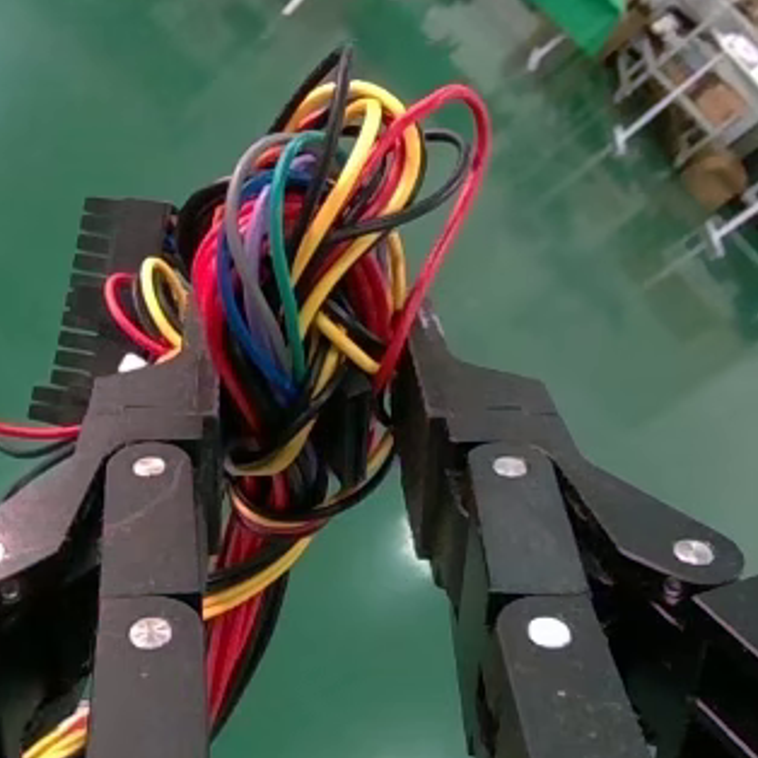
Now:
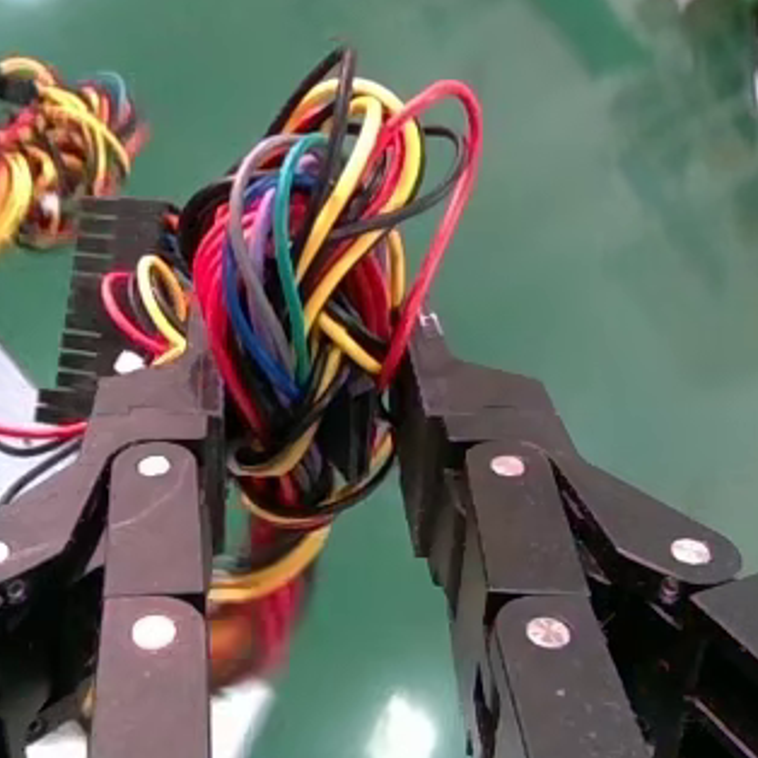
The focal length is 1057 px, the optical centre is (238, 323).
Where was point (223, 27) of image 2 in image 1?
[86, 155]
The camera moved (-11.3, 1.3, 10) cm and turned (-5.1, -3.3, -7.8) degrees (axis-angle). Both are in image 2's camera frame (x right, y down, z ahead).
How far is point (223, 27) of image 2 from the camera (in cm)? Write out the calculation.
Same point in image 1: (86, 155)
Lens distortion: small
Corrected for the turn = (86, 155) rotated by (5.1, 3.3, 7.8) degrees = (176, 43)
Parallax in x = 176 − 223 = -47 px
Pixels from centre = 176 − 238 = -62 px
Depth = (focal length × move right − pixels from centre × move ahead) ÷ parallax = (1057 × (-11.3) − (-62) × 10) ÷ (-47) = (-11944.1 − (-620)) ÷ (-47) = -11324.1 ÷ (-47) = 240.9 cm
